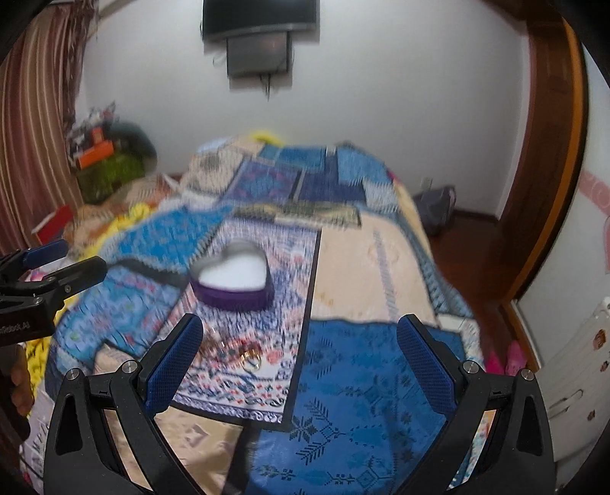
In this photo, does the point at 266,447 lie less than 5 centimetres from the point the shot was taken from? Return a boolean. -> False
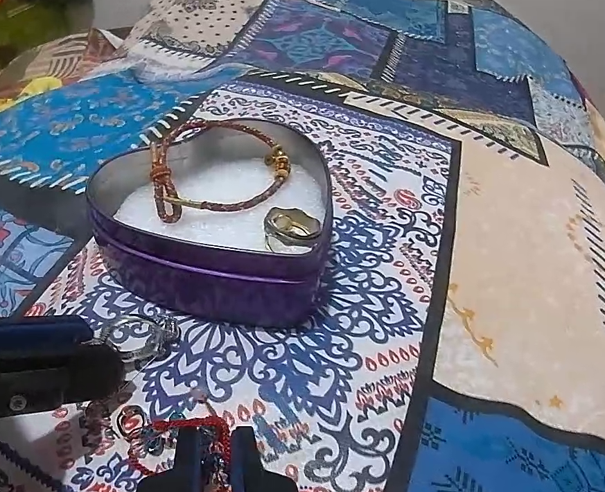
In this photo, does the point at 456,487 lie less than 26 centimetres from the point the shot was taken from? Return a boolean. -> True
